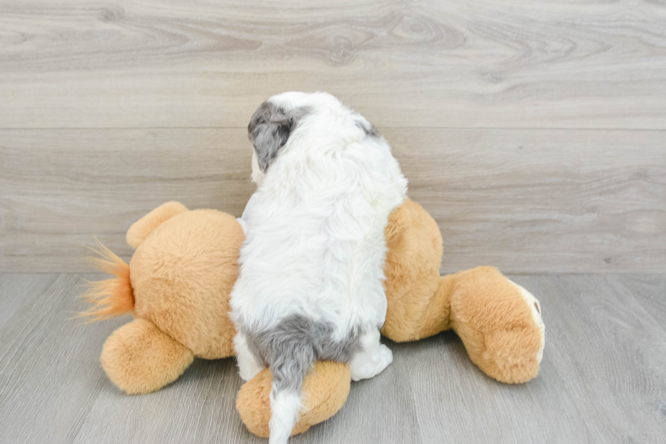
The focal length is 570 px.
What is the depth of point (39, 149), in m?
0.758
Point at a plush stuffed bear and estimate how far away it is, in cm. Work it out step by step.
Location: (204, 324)
Edge pixels: (85, 294), (540, 317)
Apparent size = sqrt((540 - 85)^2 + (317 - 294)^2) = 456 px
Physical size ≈ 50.0 cm
Depth = focal length * physical size / apparent size = 570 * 50.0 / 456 = 62.5 cm
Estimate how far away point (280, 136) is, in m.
0.590
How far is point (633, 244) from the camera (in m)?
0.820
